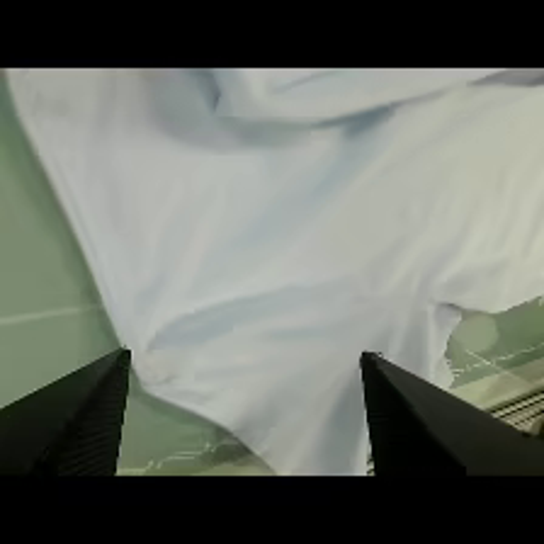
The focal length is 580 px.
Determine the distance from pixel (501, 336) to pixel (358, 93). [m] Use a full sentence.
Answer: The estimated distance from pixel (358, 93) to pixel (501, 336) is 0.294 metres.
Quick one: pixel (120, 163) or pixel (363, 234), which is farther out from the camera? Use a full sentence.
Answer: Out of pixel (363, 234) and pixel (120, 163), the one further from the camera is pixel (363, 234).
Say how much deeper pixel (501, 336) sits than pixel (542, 120). [m] Use a full sentence.
Answer: The depth gap between pixel (542, 120) and the farther pixel (501, 336) is 0.117 metres.
Find the depth of pixel (275, 302). [m] Use a full sentence.
Answer: The picture puts pixel (275, 302) at a depth of 0.313 metres.
What is the distance between the camera and pixel (316, 137) in m? Use a full sentence.
Answer: The camera sees pixel (316, 137) at a depth of 0.274 metres.
Tell me how far into the scene pixel (358, 93) sits, measured from the camera. [m] Use a full sentence.
Answer: The picture puts pixel (358, 93) at a depth of 0.275 metres.
Using depth, how far is pixel (120, 163) from pixel (363, 234) in m? Use a full sentence.
Answer: A string stretched from pixel (120, 163) to pixel (363, 234) would measure 0.151 metres.
